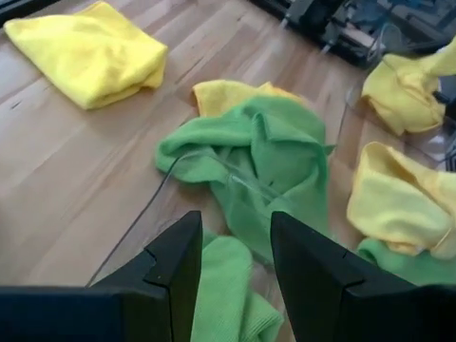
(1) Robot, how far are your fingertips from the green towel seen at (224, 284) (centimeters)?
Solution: Around 16.8 cm to the green towel seen at (224, 284).
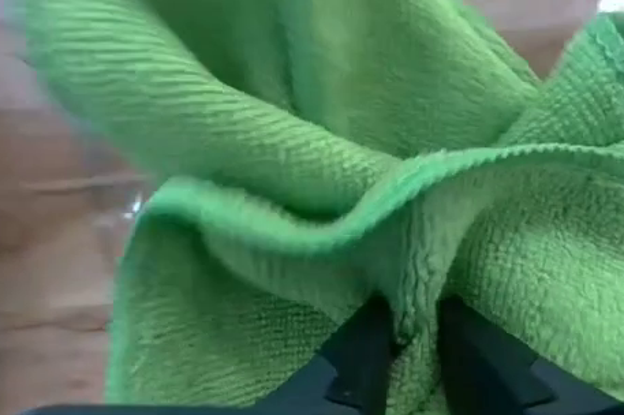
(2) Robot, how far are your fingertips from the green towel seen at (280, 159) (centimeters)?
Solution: Around 5.1 cm to the green towel seen at (280, 159).
